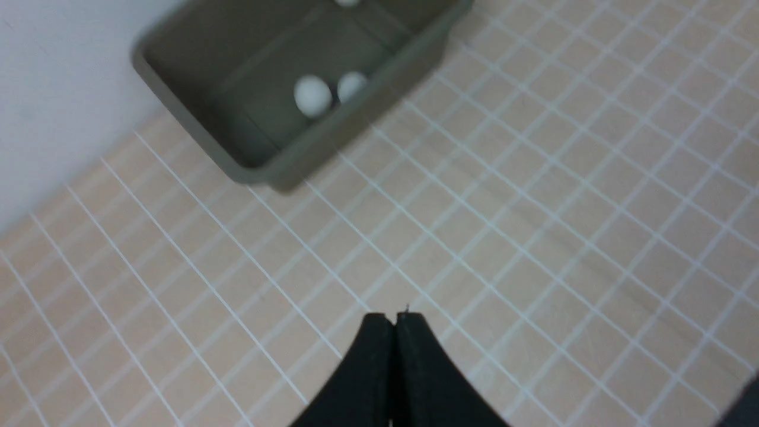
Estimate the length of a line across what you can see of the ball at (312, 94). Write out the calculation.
Actual size ~ 4.0 cm
Edges: (298, 109), (325, 82)
Apparent size = sqrt((325 - 298)**2 + (109 - 82)**2) = 38 px
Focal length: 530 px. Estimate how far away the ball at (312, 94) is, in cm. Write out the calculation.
Distance = focal length * actual size / apparent size = 530 * 4.0 / 38 = 55.8 cm
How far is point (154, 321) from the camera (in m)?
0.531
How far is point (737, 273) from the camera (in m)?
0.476
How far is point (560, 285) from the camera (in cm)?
49.2
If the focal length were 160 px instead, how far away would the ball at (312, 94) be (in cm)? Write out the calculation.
Distance = focal length * actual size / apparent size = 160 * 4.0 / 38 = 16.8 cm
